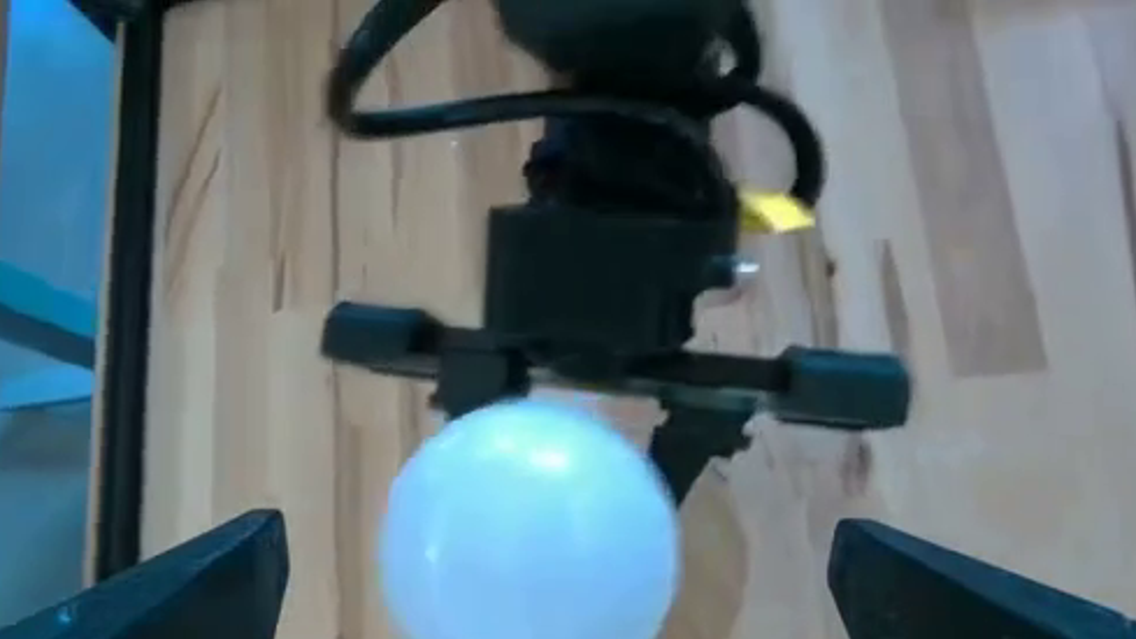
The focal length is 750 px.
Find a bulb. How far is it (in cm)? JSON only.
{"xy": [530, 547], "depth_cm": 14.1}
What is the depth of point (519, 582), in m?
0.14
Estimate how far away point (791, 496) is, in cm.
40.7
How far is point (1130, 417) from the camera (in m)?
0.38
